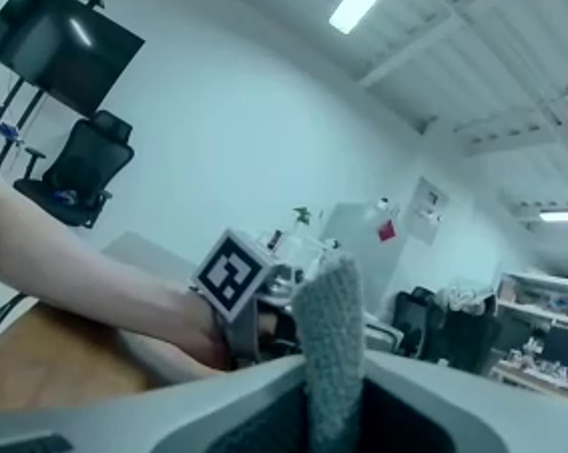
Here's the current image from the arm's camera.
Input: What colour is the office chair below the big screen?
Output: Black
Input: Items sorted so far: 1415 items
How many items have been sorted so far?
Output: 1415 items
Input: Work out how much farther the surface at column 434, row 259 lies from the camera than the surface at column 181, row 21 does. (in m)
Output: About 0.75 metres
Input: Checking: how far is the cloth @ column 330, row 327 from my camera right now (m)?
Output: About 0.09 metres
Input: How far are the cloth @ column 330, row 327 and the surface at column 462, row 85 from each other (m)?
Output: About 3.02 metres
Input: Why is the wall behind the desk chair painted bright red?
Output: It isn't red; it's a pale, whitish wall.
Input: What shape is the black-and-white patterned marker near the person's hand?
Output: Square
